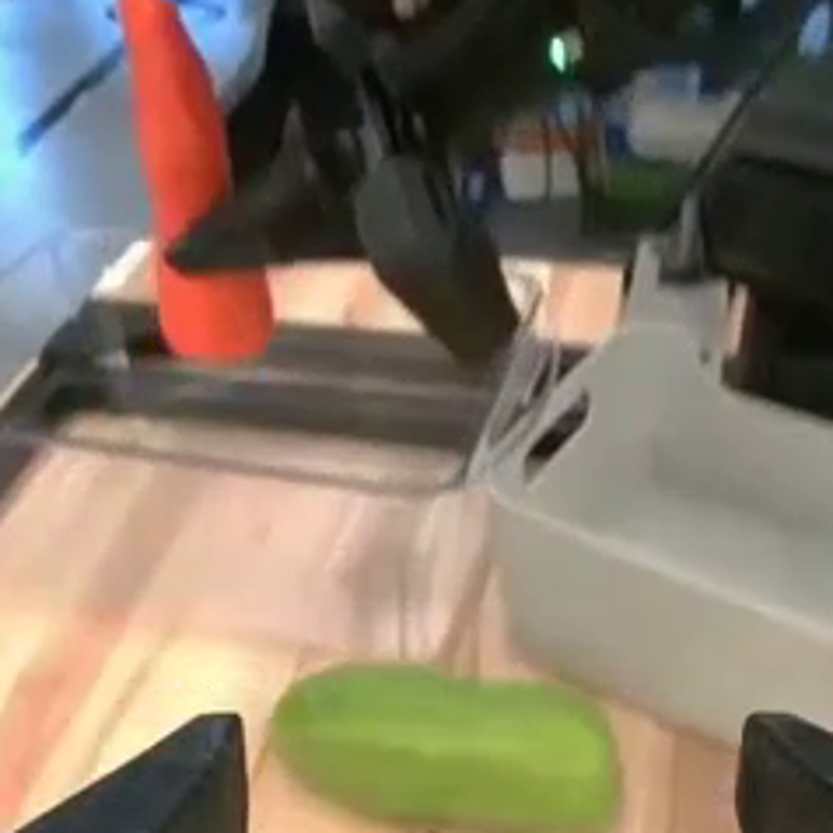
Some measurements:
| the green cucumber estimated length (millimeters) | 121 |
| the green cucumber width estimate (millimeters) | 52 |
